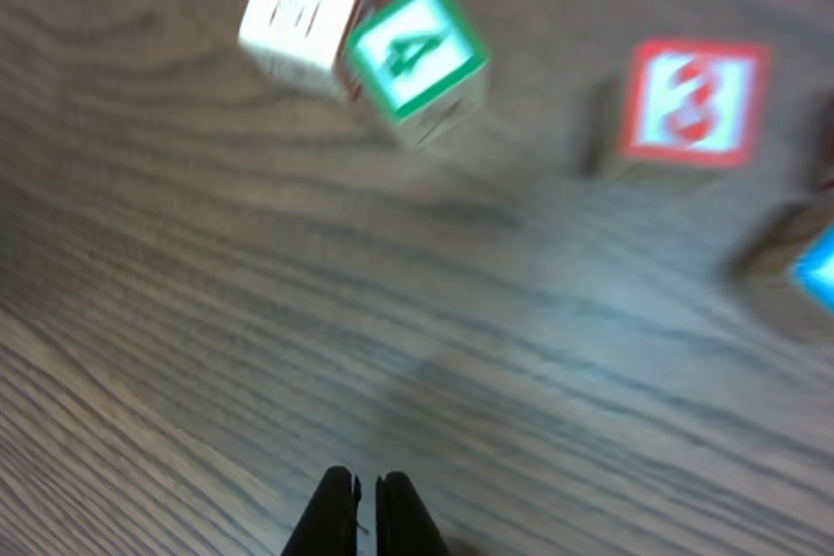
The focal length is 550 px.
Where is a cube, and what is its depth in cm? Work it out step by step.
Location: (417, 53)
Opposite edges: (372, 98), (473, 31)
Size in pixels = √((473 - 372)² + (98 - 31)²) = 121 px
Actual size ≈ 3.2 cm
Depth = focal length · actual size / size in pixels = 550 · 3.2 / 121 = 14.5 cm
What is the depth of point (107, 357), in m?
0.20
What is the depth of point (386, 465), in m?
0.18
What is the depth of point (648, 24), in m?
0.17
